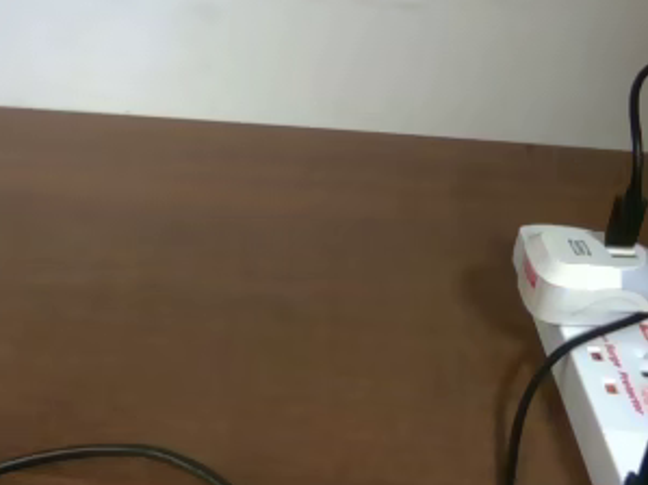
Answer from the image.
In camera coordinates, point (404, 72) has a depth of 596 millimeters.
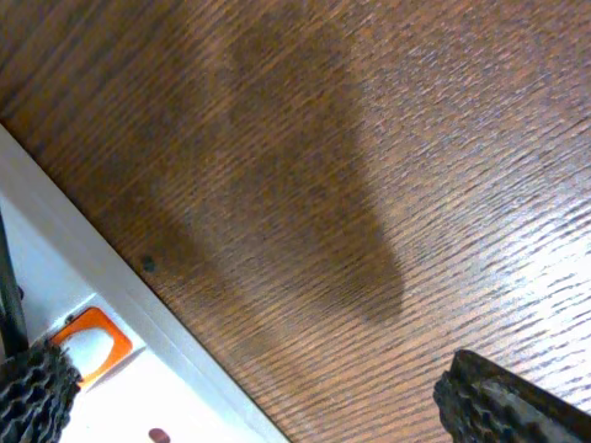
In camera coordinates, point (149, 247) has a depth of 113 millimeters.
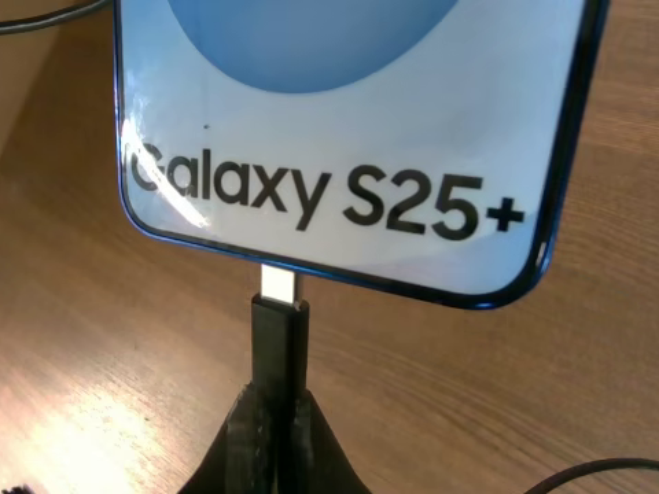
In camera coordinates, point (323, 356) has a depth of 432 millimeters.
